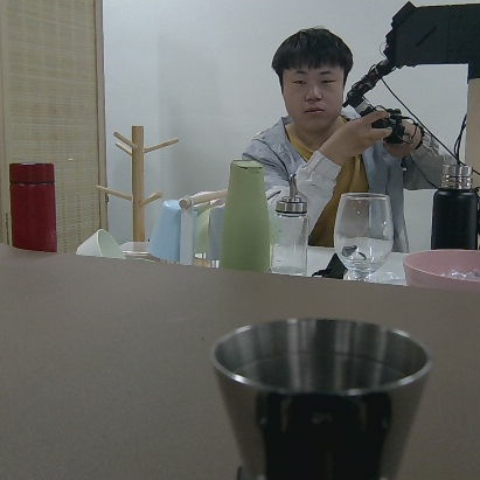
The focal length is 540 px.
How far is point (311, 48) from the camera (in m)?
1.29
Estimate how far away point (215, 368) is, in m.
0.13
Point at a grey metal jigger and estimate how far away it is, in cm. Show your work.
Position in the image: (321, 395)
Edges: (223, 399), (418, 399)
Span in the image = 418 - 223 = 195 px
Actual span ~ 4.6 cm
Distance = focal length * actual span / span in the image = 540 * 4.6 / 195 = 12.7 cm
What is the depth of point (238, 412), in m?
0.12
